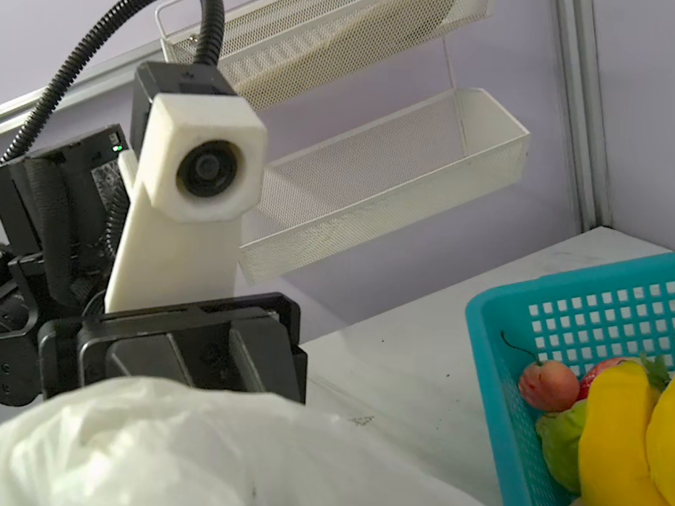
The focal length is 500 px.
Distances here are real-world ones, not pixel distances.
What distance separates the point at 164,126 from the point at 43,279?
15.1 centimetres

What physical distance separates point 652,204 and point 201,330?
2.238ft

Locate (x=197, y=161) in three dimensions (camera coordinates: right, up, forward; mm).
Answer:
(-43, 26, 146)

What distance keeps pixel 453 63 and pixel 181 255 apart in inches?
23.21

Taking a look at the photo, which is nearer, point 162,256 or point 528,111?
point 162,256

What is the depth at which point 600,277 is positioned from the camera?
45.5 cm

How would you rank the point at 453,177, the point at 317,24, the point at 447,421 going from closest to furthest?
the point at 317,24 < the point at 447,421 < the point at 453,177

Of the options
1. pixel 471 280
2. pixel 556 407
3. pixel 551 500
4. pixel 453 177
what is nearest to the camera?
pixel 551 500

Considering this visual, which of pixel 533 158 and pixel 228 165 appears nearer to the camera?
pixel 228 165

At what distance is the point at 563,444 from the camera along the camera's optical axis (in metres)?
0.374

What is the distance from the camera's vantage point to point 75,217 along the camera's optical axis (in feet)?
0.687

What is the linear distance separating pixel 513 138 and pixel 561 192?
10.35 inches

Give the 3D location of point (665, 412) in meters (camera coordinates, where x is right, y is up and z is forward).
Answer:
(0.174, -0.082, 0.313)

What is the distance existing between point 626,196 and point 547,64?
19.1 cm

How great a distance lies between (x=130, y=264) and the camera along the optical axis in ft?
0.537

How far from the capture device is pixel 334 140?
25.36 inches

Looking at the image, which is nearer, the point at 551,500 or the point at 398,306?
the point at 551,500

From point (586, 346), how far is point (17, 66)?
65.0cm

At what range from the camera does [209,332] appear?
17.0 centimetres

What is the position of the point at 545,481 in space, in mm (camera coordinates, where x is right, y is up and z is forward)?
(135, -145, 368)

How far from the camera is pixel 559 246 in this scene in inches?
29.06

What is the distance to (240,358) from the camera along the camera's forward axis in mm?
166

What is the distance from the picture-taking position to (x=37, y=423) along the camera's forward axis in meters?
0.080
